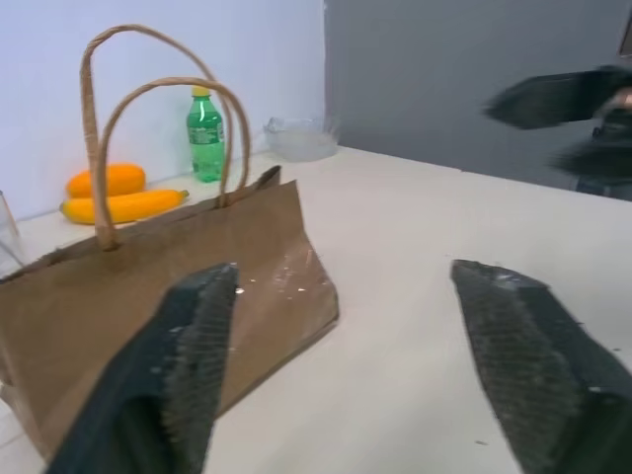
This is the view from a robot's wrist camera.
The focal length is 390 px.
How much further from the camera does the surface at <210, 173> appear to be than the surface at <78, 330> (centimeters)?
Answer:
50
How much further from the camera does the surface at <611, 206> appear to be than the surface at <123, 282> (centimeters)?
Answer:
34
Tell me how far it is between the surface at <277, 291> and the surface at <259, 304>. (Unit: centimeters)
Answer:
2
